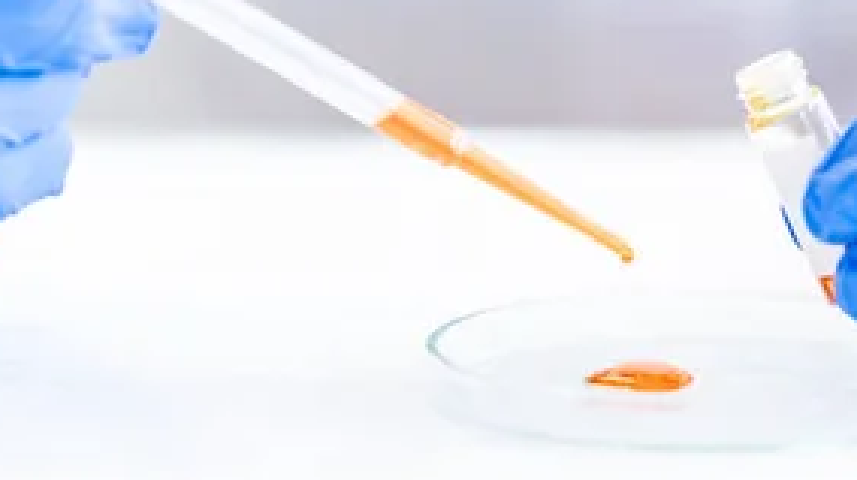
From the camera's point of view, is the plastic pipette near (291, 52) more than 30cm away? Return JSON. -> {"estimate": true}
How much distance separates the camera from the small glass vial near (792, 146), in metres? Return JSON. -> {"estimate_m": 0.547}
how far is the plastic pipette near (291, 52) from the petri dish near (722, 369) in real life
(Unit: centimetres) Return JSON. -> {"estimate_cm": 9.3}
